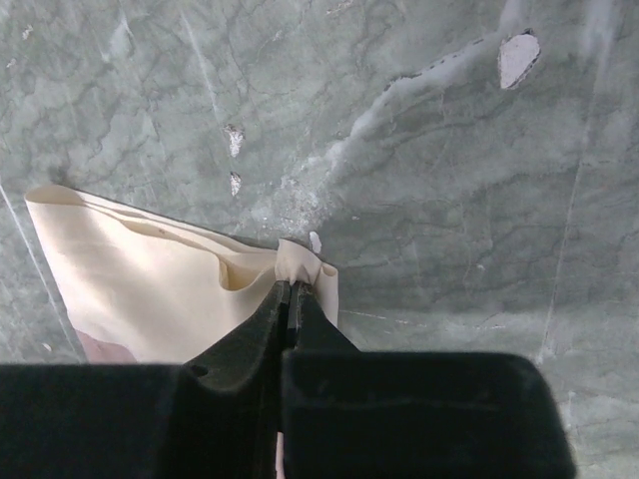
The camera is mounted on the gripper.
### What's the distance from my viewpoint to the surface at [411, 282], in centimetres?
13.4 cm from the camera.

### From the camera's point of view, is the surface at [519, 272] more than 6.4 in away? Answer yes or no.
no

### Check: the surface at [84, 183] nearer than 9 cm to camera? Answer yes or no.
no

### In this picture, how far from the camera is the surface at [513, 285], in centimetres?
It's about 12.1 cm away.

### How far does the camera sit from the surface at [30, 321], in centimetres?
Looks like 26.1 cm.

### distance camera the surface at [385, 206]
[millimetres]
That's 122 mm.

